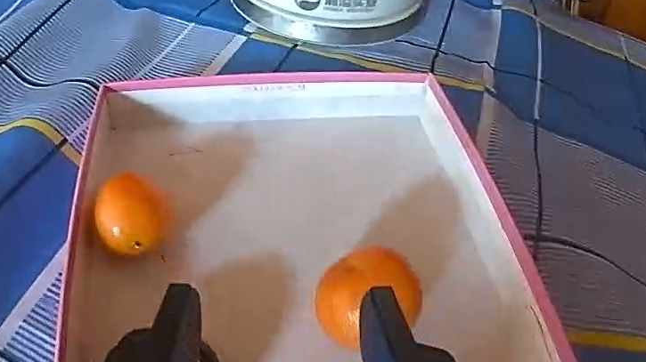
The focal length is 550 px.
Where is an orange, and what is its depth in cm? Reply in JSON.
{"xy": [130, 209], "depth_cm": 21.9}
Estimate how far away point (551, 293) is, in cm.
23.3
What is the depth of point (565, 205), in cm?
27.3
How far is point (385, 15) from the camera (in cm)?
37.4
